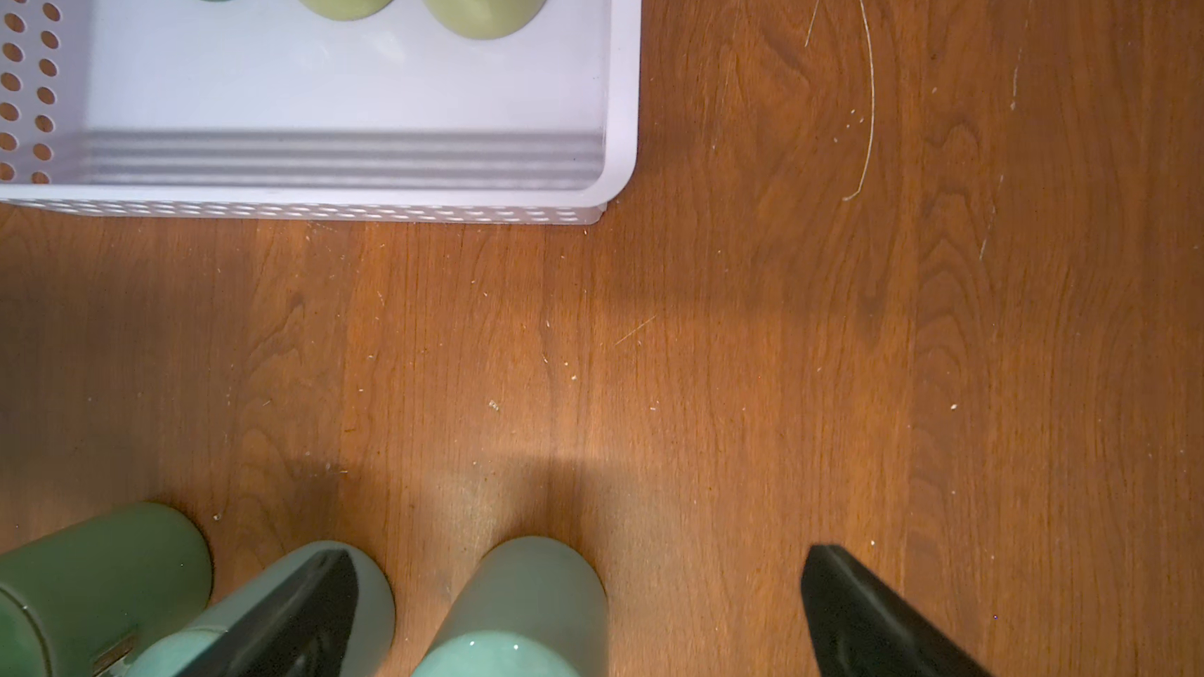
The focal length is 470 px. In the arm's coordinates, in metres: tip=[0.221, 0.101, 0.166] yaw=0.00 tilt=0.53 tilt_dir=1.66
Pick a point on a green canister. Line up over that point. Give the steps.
Green canister: pixel (44, 619)
Spot straight below the gripper: (601, 431)
Error right in the picture ≈ -0.221 m
Error up in the picture ≈ -0.061 m
Picture right, in the arm's axes = (cos(yaw), sin(yaw)) = (cos(0.00), sin(0.00)) = (1.000, 0.000)
Picture up, in the arm's axes = (-sin(yaw), cos(yaw)) = (0.000, 1.000)
Move = error right × picture right + error up × picture up = -0.221 × (1.000, 0.000) + (-0.061) × (0.000, 1.000) = (-0.221, -0.061) m
New position = tip + move = (0.221, 0.101) + (-0.221, -0.061) = (0.000, 0.040) m
Length of the move = √((-0.221)² + (-0.061)²) = 0.229 m
Lined up before moving (within 0.02 m)? 0.229 ≥ 0.02, so no
